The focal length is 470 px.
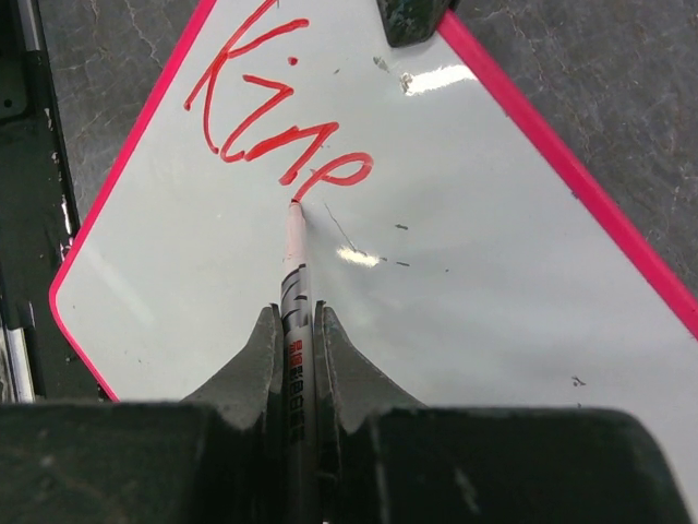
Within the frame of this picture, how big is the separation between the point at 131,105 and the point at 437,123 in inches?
11.31

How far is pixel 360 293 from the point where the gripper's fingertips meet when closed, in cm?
3.9

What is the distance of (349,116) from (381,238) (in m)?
0.044

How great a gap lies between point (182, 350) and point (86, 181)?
17.8 cm

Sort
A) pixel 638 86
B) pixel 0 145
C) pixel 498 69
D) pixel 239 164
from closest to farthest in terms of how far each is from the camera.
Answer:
pixel 498 69, pixel 239 164, pixel 0 145, pixel 638 86

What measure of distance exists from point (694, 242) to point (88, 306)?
1.399 feet

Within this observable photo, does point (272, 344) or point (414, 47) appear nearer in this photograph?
point (272, 344)

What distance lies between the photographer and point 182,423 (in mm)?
33

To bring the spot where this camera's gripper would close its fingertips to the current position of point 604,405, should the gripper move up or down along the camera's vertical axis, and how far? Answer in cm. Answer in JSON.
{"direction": "down", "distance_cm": 2.9}

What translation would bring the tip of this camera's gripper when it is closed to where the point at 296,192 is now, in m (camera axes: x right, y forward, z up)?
(-0.006, 0.031, 0.044)

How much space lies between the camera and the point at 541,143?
0.450ft

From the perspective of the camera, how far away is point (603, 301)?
0.478ft

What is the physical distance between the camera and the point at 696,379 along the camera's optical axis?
143 millimetres

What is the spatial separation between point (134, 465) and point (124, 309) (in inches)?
10.03

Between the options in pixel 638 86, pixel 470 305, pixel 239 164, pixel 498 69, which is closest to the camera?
pixel 498 69

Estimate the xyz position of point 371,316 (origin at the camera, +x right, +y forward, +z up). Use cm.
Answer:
(0.8, 18.5, -2.1)

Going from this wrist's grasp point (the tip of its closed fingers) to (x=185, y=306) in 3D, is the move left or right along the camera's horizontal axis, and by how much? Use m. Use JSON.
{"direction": "left", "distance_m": 0.068}

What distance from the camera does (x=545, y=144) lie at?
13.7 centimetres

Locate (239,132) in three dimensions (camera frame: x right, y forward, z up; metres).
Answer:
(-0.043, 0.182, 0.051)

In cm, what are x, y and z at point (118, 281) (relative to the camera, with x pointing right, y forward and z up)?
(-12.9, 25.2, -1.1)

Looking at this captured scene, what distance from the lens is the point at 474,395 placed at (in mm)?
177

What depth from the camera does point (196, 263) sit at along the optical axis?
219mm

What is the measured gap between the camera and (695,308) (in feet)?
0.450

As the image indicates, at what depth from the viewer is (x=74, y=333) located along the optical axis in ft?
0.968

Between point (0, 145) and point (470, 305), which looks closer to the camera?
point (470, 305)

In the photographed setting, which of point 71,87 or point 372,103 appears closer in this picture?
point 372,103

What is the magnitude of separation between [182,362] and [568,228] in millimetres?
201
